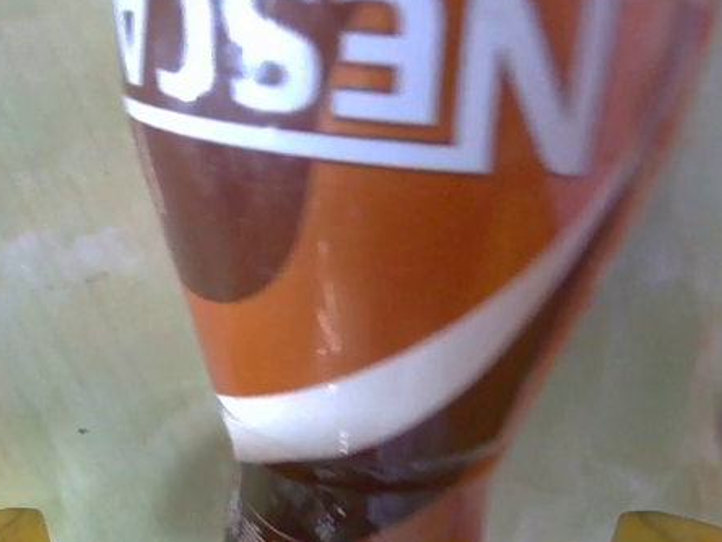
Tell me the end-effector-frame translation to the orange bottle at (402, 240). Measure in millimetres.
Right: 6mm, up: 53mm, back: 24mm

